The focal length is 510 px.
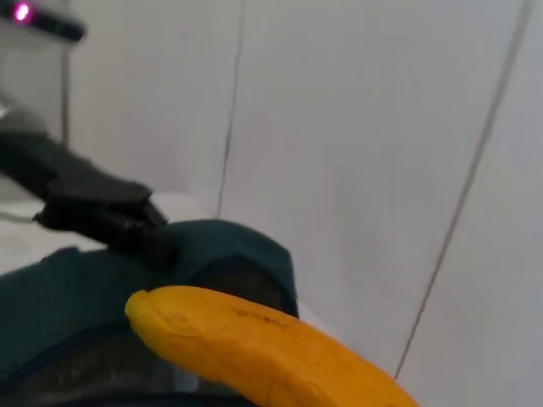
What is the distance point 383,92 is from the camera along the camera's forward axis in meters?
0.47

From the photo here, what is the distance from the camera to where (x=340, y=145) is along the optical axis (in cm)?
52.5

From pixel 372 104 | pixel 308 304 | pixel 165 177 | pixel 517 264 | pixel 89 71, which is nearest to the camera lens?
pixel 517 264

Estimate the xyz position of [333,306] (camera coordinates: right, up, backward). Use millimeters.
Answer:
(61, -110, -554)

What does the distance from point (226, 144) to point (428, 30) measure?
0.36 metres

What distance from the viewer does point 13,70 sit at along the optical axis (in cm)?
127.3

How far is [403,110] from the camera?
0.46 m

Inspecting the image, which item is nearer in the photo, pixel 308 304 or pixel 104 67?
pixel 308 304

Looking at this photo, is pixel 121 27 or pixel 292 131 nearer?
pixel 292 131

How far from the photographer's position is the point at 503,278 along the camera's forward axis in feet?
1.31

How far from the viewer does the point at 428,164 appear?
1.444ft

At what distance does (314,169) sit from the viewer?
564mm

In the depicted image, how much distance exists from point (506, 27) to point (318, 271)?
0.31 m

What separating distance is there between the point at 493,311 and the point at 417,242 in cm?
8.4

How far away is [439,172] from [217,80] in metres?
0.39

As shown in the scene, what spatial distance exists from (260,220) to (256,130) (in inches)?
4.62

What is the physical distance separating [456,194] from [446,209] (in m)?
0.02

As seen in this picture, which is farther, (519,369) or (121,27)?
(121,27)

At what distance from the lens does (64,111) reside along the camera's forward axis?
4.376 ft

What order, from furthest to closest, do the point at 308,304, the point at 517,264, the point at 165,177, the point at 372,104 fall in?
the point at 165,177, the point at 308,304, the point at 372,104, the point at 517,264

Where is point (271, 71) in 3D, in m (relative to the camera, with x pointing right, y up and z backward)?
(-0.006, 0.159, -0.612)

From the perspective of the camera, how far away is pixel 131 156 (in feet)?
3.33

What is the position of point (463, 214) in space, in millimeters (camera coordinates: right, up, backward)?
(151, -7, -418)
